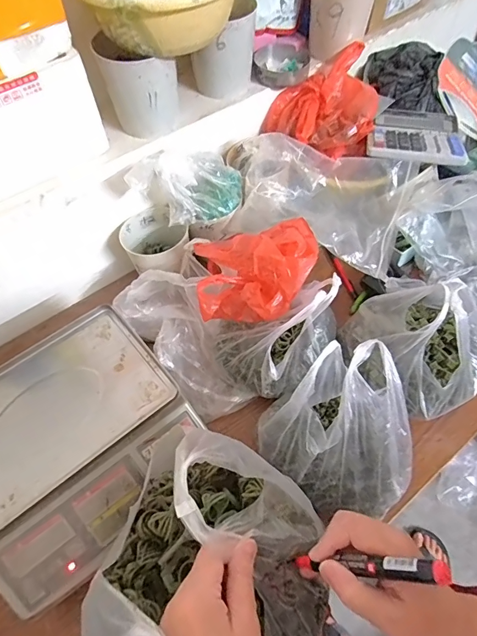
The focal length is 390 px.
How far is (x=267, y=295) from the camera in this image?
530mm

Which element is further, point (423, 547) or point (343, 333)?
point (423, 547)

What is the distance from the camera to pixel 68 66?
0.496 metres

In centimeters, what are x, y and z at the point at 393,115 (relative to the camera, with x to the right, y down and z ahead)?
(28.7, -37.7, 72.1)

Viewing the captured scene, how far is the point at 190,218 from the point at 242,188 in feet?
0.345

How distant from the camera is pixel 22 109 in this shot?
1.601 ft

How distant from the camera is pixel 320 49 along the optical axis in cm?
72.3

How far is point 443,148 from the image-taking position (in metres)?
0.635

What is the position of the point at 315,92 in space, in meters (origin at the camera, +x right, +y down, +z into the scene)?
(0.138, -0.405, 0.696)

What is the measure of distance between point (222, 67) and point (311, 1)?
228 mm

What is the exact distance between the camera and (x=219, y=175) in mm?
651

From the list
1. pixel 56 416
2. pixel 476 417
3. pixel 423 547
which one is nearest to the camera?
pixel 56 416

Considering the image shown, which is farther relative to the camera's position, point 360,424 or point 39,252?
point 39,252

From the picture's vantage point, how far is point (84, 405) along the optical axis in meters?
0.485

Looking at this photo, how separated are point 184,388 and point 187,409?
0.337ft

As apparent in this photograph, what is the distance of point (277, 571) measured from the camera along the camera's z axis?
1.100ft

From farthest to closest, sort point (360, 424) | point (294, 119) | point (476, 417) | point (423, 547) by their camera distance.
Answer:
1. point (423, 547)
2. point (294, 119)
3. point (476, 417)
4. point (360, 424)

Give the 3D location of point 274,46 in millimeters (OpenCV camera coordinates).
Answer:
(66, -498, 713)

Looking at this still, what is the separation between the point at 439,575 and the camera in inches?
10.17

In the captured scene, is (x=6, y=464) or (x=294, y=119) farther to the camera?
(x=294, y=119)

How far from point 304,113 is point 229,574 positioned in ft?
2.294

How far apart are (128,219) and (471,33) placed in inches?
38.31

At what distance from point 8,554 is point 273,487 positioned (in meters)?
0.302
